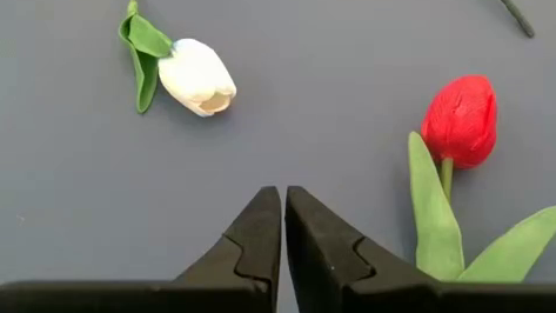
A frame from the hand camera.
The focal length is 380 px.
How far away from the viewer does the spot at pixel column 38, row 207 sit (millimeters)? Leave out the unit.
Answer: 169
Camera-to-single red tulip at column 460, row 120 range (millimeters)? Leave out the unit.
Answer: 174
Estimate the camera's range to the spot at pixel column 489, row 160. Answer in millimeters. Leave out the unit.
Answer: 192
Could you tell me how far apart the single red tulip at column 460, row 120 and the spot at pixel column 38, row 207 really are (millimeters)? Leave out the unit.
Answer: 196
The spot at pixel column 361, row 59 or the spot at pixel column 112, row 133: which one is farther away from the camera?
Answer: spot at pixel column 361, row 59
